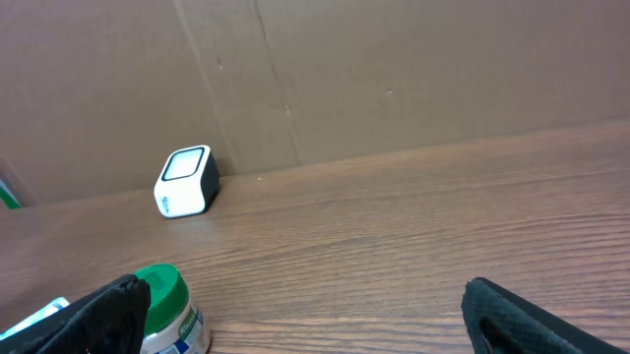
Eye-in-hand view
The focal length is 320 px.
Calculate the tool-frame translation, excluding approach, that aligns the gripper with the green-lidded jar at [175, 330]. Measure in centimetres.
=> 11.4cm left; 15.6cm down
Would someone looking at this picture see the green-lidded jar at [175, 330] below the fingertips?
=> yes
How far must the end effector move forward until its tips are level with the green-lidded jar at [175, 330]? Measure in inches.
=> 4.5in
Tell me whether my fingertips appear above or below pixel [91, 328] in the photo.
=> above
